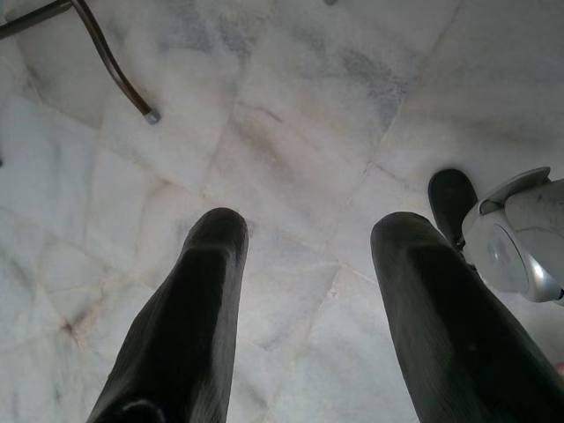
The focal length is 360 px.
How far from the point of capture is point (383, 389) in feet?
2.234

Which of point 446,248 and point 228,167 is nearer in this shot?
point 446,248

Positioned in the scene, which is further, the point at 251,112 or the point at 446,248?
the point at 251,112

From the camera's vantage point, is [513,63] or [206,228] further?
[513,63]

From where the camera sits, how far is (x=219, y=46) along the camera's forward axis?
0.674m

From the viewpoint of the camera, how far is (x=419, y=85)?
1.927 ft

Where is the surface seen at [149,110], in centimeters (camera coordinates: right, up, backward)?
(-26.0, 19.6, -70.3)

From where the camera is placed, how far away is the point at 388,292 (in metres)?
0.090

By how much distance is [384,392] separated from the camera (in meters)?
0.681

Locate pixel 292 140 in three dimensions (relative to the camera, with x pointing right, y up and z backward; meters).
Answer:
(0.014, 0.128, -0.656)

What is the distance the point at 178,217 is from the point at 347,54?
17.59 inches

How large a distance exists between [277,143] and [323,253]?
218 millimetres

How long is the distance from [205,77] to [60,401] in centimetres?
89.4

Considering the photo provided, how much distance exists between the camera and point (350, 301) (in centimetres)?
67.0

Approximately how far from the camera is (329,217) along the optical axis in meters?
0.657

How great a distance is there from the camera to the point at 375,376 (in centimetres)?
68.0

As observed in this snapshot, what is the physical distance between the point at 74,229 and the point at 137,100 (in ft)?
1.209

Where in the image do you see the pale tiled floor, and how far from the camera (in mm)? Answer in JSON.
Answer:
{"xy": [291, 115], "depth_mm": 651}
